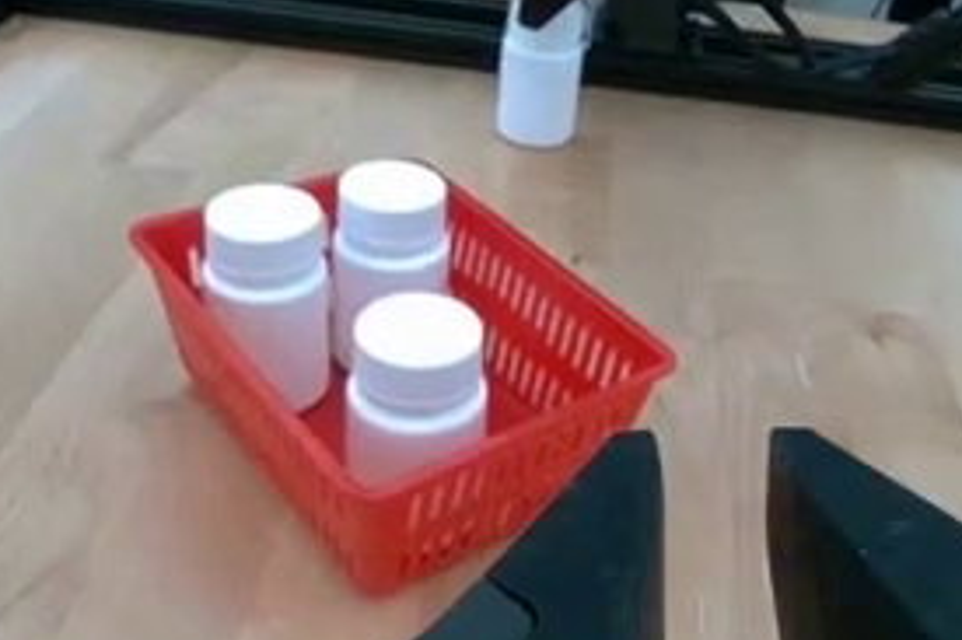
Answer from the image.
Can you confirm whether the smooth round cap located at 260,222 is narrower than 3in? Yes
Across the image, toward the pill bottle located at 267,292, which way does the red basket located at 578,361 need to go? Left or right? Left
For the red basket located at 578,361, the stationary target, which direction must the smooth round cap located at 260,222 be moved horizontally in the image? Right
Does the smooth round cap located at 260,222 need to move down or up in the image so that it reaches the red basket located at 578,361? Down
